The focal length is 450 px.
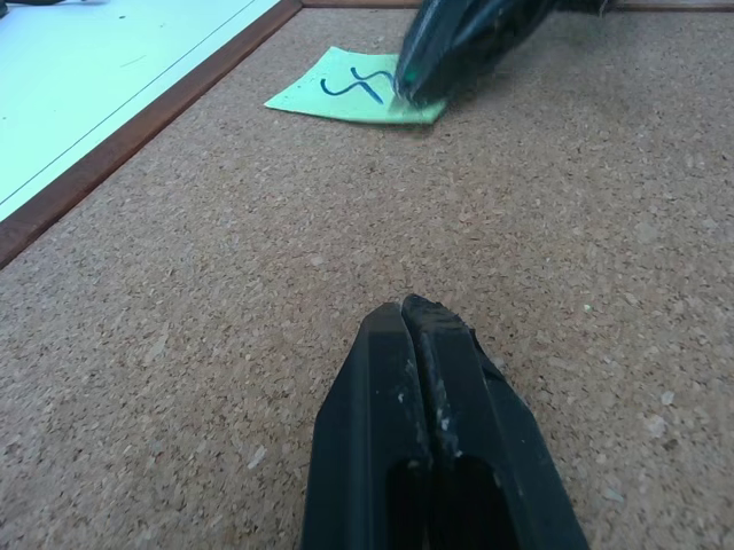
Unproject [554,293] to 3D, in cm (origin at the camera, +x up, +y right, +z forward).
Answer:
(-0.4, 4.5, 10.6)

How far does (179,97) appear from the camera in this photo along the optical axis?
0.197 meters

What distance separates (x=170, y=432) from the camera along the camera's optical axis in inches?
3.80

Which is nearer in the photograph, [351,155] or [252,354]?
[252,354]

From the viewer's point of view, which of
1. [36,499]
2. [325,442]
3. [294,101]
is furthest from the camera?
[294,101]

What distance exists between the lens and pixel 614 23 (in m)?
0.189

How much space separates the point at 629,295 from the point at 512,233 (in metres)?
0.032

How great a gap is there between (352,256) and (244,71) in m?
0.135

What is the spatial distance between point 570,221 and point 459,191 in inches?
1.26

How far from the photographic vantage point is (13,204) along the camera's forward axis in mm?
185

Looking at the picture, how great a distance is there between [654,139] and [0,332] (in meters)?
0.198

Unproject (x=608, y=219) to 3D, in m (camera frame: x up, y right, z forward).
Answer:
(0.015, 0.065, 0.118)

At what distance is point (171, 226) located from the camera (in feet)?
0.462

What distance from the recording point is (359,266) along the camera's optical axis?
0.392 ft

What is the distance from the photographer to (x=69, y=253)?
13.9cm

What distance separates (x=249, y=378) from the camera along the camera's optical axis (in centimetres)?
10.2

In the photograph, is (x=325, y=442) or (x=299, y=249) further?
(x=299, y=249)

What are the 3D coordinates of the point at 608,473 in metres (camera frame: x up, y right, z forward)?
(-0.036, 0.044, 0.080)

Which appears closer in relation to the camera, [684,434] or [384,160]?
[684,434]

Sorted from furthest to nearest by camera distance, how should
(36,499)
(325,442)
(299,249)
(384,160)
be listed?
1. (384,160)
2. (299,249)
3. (36,499)
4. (325,442)

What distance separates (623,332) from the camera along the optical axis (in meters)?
0.097

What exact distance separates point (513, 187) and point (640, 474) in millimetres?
81
